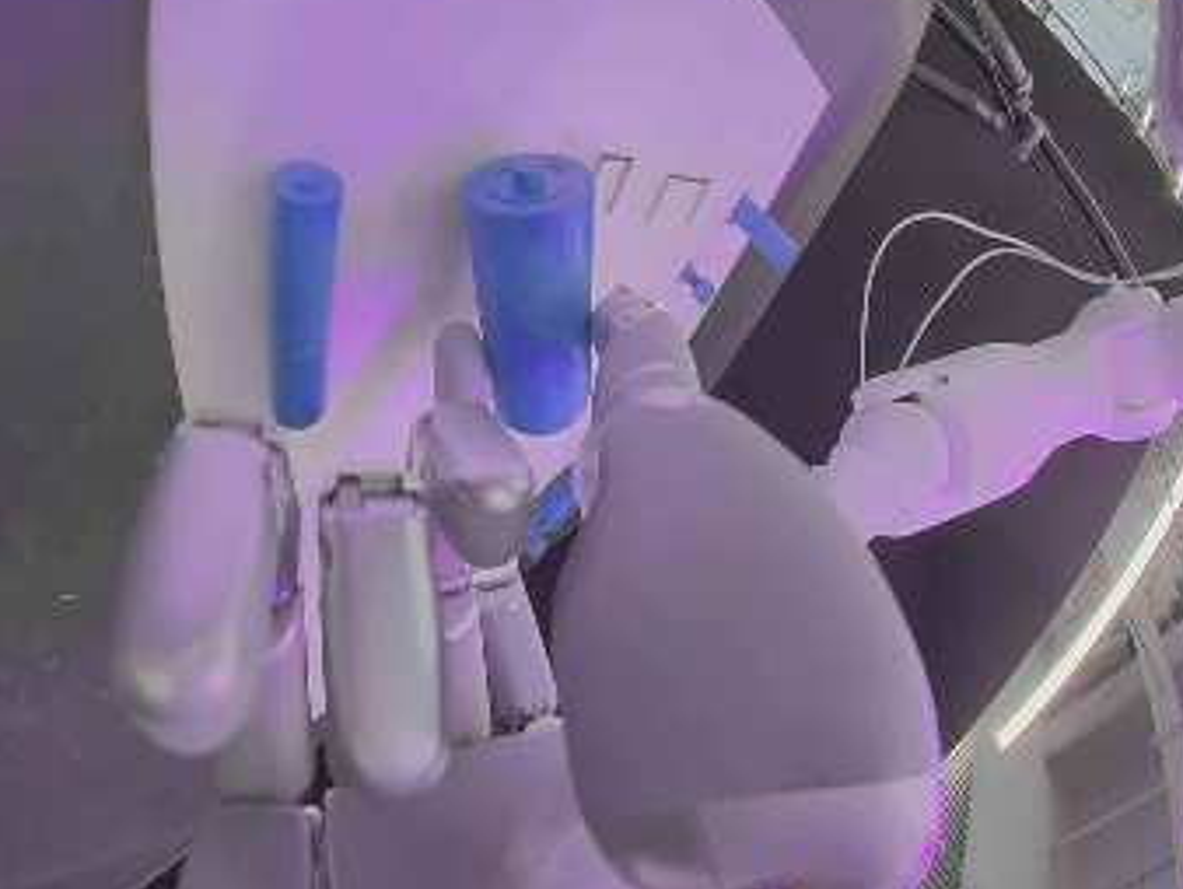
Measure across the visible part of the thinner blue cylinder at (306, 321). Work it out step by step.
Physical size ≈ 4.9 cm
Edges: (306, 162), (306, 428)
Apparent size = 428 - 162 = 266 px
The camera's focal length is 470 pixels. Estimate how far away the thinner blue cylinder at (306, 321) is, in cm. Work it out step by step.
Distance = focal length × physical size / apparent size = 470 × 4.9 / 266 = 8.7 cm
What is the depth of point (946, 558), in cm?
79.1
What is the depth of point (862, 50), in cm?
29.1
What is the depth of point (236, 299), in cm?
8.6
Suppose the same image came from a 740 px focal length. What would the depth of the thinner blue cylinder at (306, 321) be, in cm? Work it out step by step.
Distance = focal length × physical size / apparent size = 740 × 4.9 / 266 = 13.6 cm
